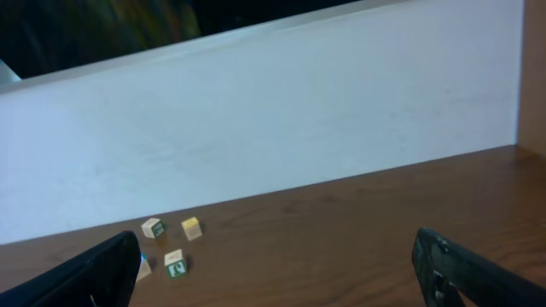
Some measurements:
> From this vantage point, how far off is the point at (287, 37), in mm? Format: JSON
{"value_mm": 557}
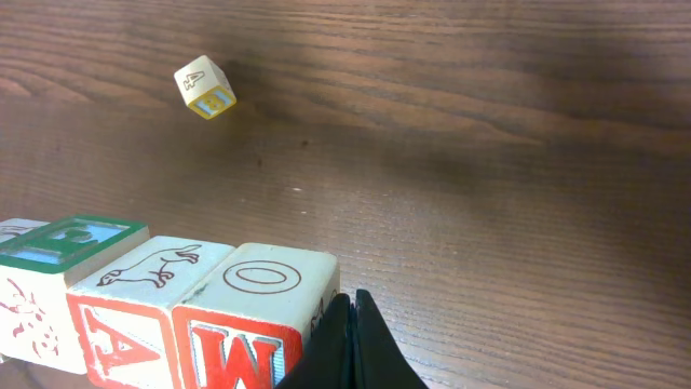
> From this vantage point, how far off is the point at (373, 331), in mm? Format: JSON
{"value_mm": 71}
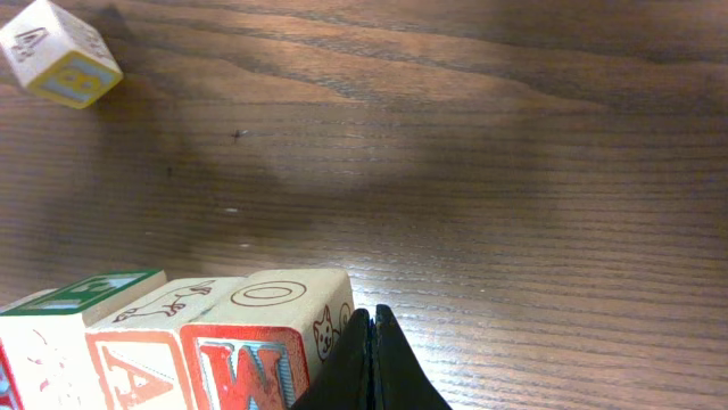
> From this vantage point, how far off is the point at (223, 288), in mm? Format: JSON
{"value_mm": 101}
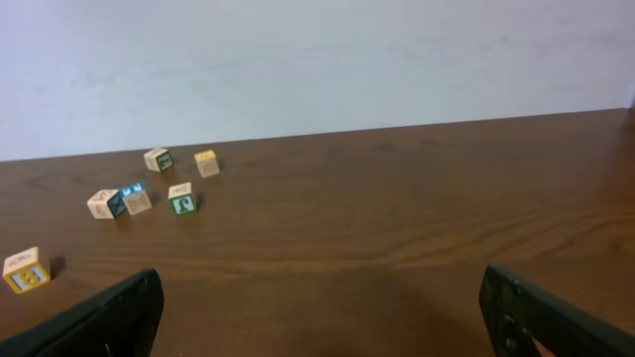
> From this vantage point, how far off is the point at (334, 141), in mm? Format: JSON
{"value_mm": 578}
